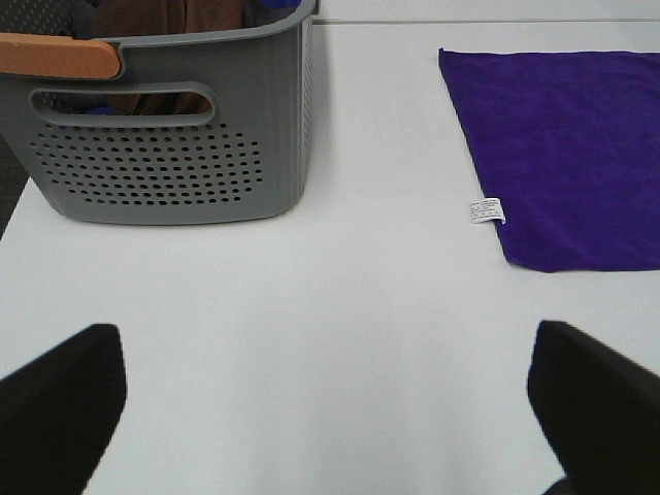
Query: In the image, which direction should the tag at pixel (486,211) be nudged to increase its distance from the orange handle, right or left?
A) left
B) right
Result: B)
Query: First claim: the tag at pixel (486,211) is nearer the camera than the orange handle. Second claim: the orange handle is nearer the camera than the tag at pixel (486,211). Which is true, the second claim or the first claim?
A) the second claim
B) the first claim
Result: A)
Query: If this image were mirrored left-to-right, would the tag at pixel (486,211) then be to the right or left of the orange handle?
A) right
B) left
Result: B)
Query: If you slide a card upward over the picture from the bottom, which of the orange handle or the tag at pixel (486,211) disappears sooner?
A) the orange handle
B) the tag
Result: B)
